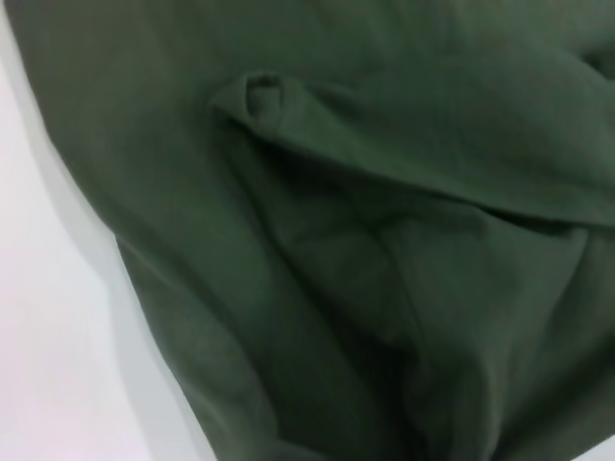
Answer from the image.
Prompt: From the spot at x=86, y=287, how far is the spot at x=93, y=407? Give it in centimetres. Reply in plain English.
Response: Straight-line distance, the spot at x=86, y=287 to the spot at x=93, y=407: 3.6 cm.

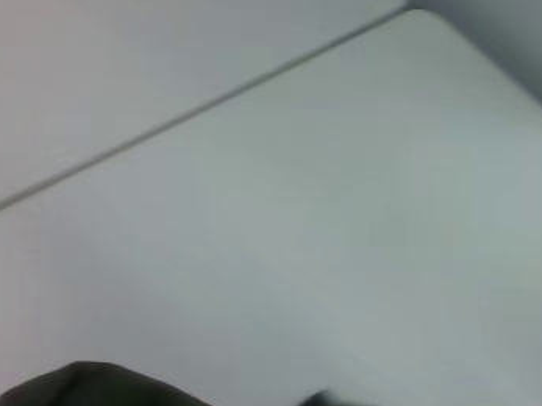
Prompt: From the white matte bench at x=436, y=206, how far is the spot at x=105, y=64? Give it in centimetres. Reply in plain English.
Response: Straight-line distance, the white matte bench at x=436, y=206 to the spot at x=105, y=64: 23.5 cm.

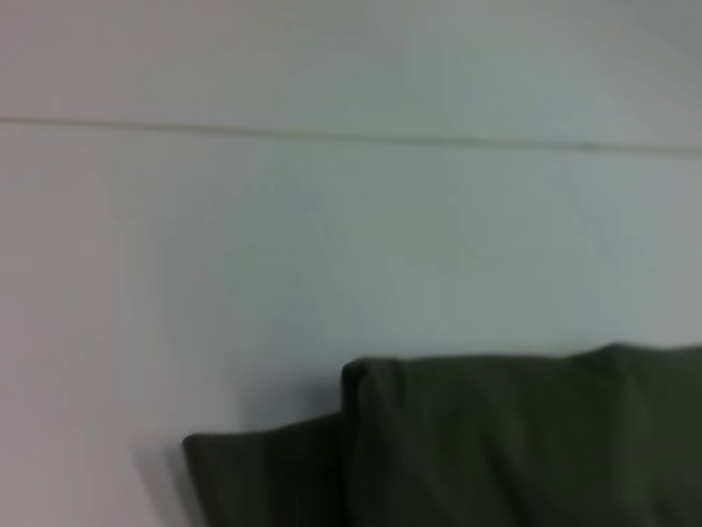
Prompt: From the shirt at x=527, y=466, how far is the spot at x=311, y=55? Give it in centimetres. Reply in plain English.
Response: Straight-line distance, the shirt at x=527, y=466 to the spot at x=311, y=55: 28.4 cm.

